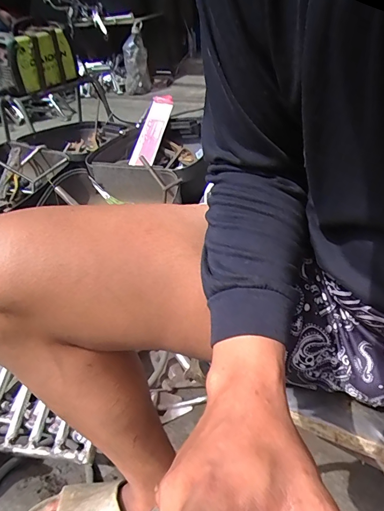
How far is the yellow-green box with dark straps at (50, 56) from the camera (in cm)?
145.7
